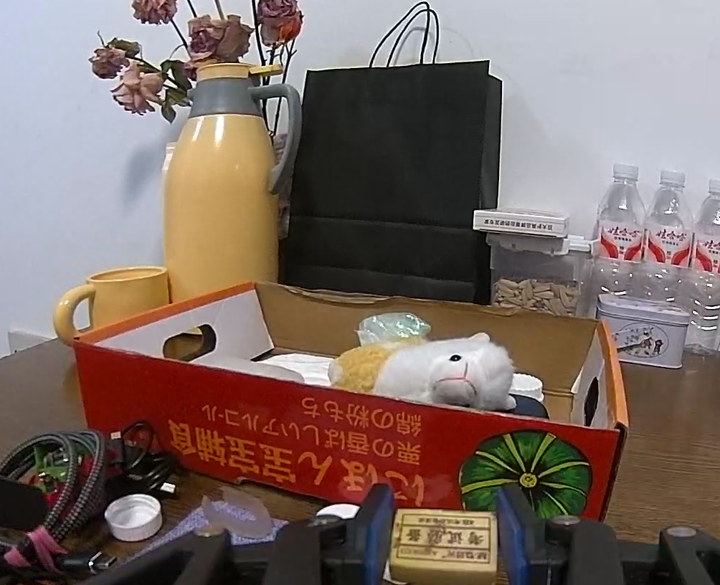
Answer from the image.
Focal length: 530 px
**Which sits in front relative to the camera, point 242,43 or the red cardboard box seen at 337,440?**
the red cardboard box seen at 337,440

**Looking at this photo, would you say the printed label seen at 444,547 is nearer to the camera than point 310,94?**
yep

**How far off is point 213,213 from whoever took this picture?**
57.2 centimetres

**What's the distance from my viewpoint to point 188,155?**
57.3 centimetres

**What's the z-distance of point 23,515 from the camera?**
16.3 centimetres

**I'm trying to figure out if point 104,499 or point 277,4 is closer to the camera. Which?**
point 104,499

